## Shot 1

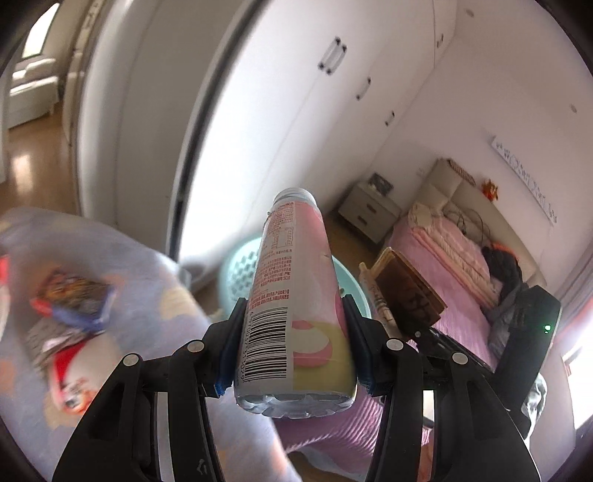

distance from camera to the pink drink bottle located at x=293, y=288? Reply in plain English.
The photo places the pink drink bottle located at x=293, y=288 at a depth of 9.5cm.

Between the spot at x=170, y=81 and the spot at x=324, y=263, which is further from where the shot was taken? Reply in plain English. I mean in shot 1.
Of the two, the spot at x=324, y=263 and the spot at x=170, y=81, the farther is the spot at x=170, y=81.

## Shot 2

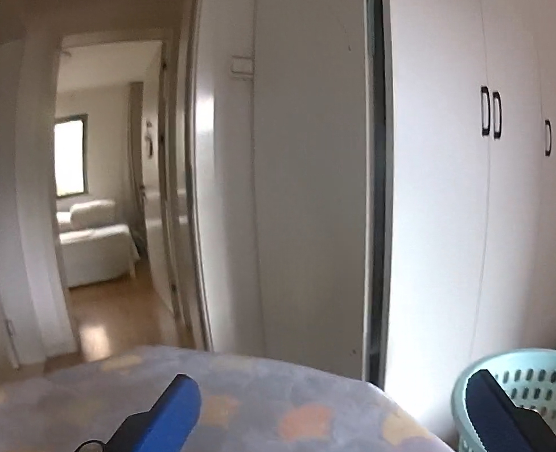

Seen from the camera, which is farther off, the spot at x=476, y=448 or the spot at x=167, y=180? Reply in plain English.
Between the spot at x=476, y=448 and the spot at x=167, y=180, the more distant from the lens is the spot at x=167, y=180.

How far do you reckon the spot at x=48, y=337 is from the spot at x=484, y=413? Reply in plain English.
The 3D distance between the spot at x=48, y=337 and the spot at x=484, y=413 comes to 244.1cm.

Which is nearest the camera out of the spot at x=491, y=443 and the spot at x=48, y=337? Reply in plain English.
Comparing the spot at x=491, y=443 and the spot at x=48, y=337, the smaller distance from the camera belongs to the spot at x=491, y=443.

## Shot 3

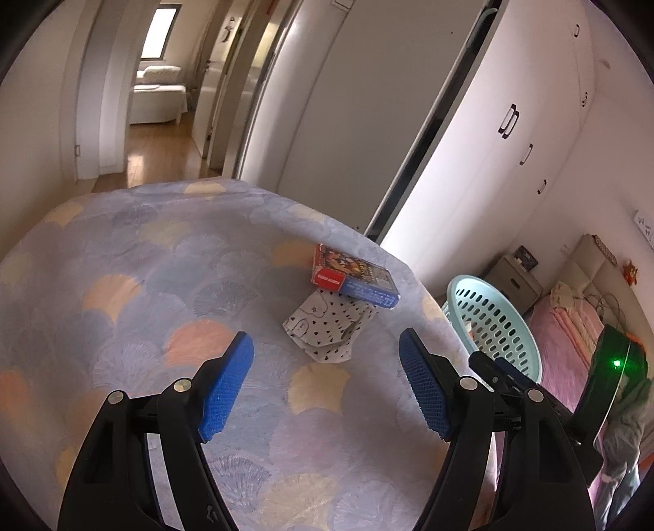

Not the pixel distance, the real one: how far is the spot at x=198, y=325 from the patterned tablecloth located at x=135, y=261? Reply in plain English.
A string stretched from the spot at x=198, y=325 to the patterned tablecloth located at x=135, y=261 would measure 8.9cm.

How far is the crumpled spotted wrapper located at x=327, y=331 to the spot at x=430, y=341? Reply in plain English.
In the real scene, the crumpled spotted wrapper located at x=327, y=331 and the spot at x=430, y=341 are separated by 12.2cm, point to point.

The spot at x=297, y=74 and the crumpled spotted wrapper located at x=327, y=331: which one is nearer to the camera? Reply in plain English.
Of the spot at x=297, y=74 and the crumpled spotted wrapper located at x=327, y=331, the lower depth value goes to the crumpled spotted wrapper located at x=327, y=331.

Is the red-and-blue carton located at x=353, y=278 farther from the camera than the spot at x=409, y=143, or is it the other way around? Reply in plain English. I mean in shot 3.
Out of the red-and-blue carton located at x=353, y=278 and the spot at x=409, y=143, the one further from the camera is the spot at x=409, y=143.

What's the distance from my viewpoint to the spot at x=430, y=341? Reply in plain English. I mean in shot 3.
The spot at x=430, y=341 appears at a camera distance of 25.2cm.

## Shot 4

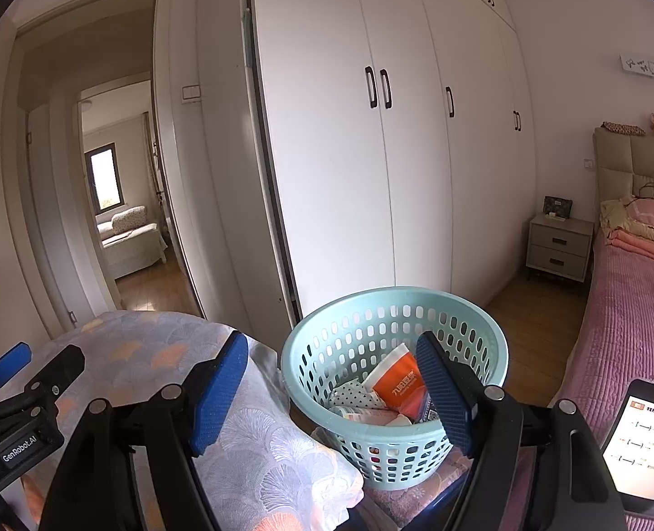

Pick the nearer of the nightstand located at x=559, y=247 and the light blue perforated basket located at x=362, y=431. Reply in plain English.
In the depth comparison of the nightstand located at x=559, y=247 and the light blue perforated basket located at x=362, y=431, the closer one is the light blue perforated basket.

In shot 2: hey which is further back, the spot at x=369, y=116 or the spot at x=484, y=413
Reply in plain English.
Between the spot at x=369, y=116 and the spot at x=484, y=413, the greater distance from the camera belongs to the spot at x=369, y=116.

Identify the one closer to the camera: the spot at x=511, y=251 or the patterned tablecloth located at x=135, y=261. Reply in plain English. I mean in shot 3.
Of the spot at x=511, y=251 and the patterned tablecloth located at x=135, y=261, the lower depth value goes to the patterned tablecloth located at x=135, y=261.

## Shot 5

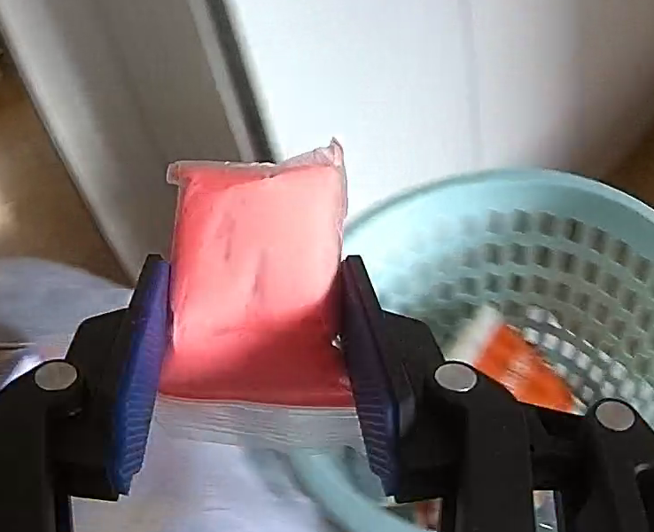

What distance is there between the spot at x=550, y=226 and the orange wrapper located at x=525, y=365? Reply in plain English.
The orange wrapper located at x=525, y=365 lies at a distance from the spot at x=550, y=226 of about 10.2cm.

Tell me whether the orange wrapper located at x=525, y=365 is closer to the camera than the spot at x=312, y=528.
No

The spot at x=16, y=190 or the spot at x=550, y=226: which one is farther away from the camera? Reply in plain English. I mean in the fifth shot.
Ranking the spot at x=16, y=190 and the spot at x=550, y=226 by depth, the farther comes out as the spot at x=16, y=190.

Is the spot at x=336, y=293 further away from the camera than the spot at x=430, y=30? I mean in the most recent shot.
No

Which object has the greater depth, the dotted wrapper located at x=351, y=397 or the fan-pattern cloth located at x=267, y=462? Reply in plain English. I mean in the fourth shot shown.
Of the dotted wrapper located at x=351, y=397 and the fan-pattern cloth located at x=267, y=462, the one farther from the camera is the dotted wrapper.

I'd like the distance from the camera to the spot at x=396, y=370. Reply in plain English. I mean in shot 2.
The camera sees the spot at x=396, y=370 at a depth of 63.2cm.

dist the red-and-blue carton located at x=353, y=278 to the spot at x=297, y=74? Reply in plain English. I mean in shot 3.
The Euclidean distance from the red-and-blue carton located at x=353, y=278 to the spot at x=297, y=74 measures 86.8cm.

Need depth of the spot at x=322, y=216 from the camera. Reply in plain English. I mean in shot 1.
The estimated depth of the spot at x=322, y=216 from the camera is 205.8cm.

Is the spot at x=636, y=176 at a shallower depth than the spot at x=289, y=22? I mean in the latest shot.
No

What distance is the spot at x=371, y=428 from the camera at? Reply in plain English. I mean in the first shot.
The camera is separated from the spot at x=371, y=428 by 36.5cm.

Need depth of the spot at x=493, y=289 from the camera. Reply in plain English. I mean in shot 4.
Measured from the camera, the spot at x=493, y=289 is 144.0cm away.

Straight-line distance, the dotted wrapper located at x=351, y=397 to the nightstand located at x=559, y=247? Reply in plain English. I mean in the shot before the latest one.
A straight line from the dotted wrapper located at x=351, y=397 to the nightstand located at x=559, y=247 would be 179.3cm long.

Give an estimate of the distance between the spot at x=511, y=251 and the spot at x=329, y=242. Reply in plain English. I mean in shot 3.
The real-world distance between the spot at x=511, y=251 and the spot at x=329, y=242 is approximately 237.0cm.

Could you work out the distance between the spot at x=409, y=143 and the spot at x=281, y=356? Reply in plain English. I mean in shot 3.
The direct distance between the spot at x=409, y=143 and the spot at x=281, y=356 works out to 53.4cm.

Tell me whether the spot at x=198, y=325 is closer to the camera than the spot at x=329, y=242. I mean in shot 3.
Yes

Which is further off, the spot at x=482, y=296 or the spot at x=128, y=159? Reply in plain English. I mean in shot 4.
Between the spot at x=482, y=296 and the spot at x=128, y=159, the greater distance from the camera belongs to the spot at x=128, y=159.

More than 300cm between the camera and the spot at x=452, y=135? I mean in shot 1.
No

